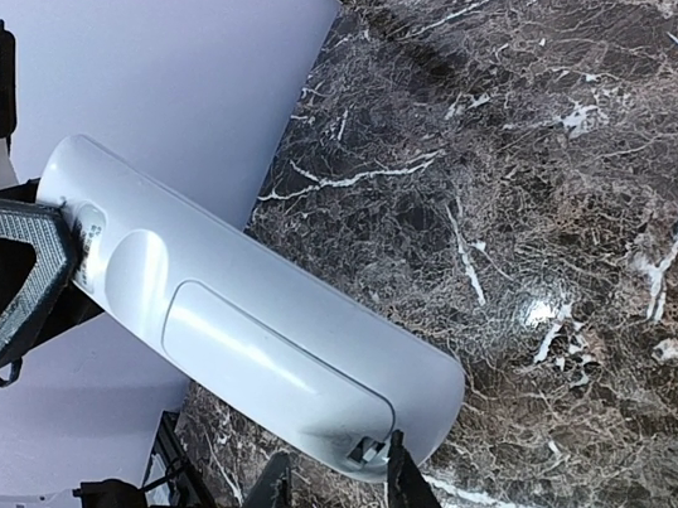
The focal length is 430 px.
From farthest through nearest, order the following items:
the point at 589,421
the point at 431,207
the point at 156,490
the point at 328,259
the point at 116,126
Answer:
the point at 156,490 > the point at 116,126 > the point at 328,259 > the point at 431,207 > the point at 589,421

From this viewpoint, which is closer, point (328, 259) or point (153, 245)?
point (153, 245)

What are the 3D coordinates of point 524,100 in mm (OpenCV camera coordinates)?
(139, -114, 287)

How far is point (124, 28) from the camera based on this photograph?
0.45 meters

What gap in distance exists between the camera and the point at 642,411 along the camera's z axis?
0.17 meters

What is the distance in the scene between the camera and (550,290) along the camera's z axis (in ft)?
0.78

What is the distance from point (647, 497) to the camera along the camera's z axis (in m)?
0.15

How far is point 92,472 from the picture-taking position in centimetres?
53.8

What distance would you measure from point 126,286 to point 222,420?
0.41m

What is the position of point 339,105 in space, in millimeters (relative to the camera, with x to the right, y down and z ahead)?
(1, -171, 476)

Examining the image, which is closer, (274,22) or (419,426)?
(419,426)

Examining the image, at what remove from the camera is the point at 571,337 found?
0.22 meters

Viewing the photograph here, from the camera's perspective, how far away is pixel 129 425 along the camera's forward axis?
563mm

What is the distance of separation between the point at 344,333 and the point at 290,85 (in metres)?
0.57

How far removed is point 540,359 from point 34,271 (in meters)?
0.25

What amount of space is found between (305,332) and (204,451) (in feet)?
1.52

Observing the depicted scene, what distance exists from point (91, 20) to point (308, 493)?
579 mm

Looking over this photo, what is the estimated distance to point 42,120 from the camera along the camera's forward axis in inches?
16.59

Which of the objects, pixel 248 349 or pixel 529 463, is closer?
pixel 248 349

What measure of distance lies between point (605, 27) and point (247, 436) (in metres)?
0.49

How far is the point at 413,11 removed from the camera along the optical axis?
424 mm

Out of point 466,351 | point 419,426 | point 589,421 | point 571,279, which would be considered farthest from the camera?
point 466,351

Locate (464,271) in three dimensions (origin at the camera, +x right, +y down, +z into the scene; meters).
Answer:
(0.086, 0.012, 0.289)
